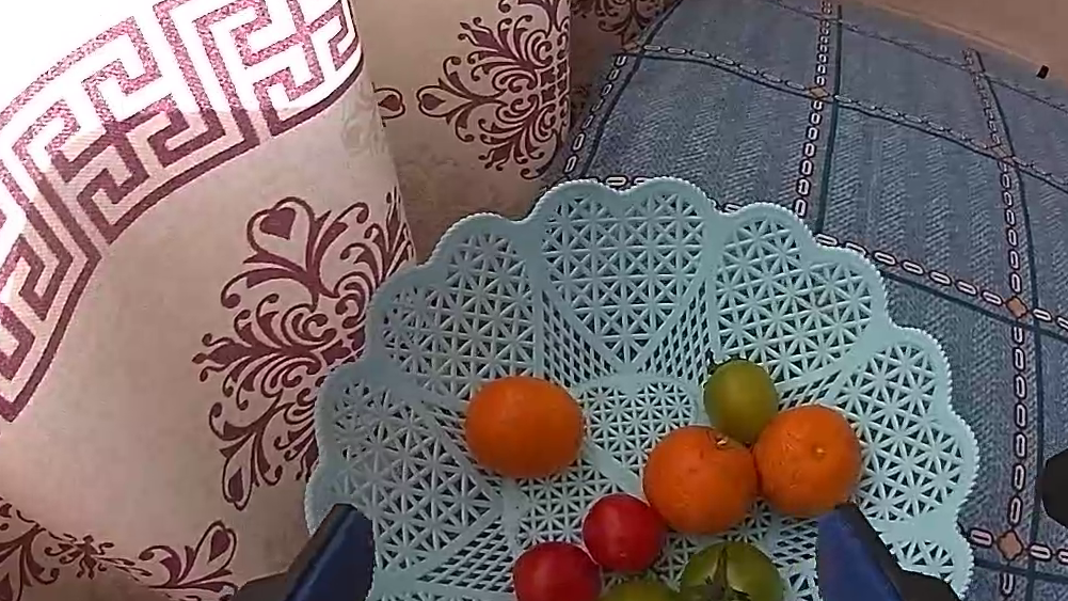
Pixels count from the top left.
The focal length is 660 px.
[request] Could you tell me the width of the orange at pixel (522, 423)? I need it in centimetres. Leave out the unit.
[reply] 4.2
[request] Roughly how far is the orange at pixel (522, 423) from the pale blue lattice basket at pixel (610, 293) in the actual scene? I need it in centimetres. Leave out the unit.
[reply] 7.3
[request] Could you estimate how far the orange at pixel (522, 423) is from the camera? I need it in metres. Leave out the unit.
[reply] 0.221
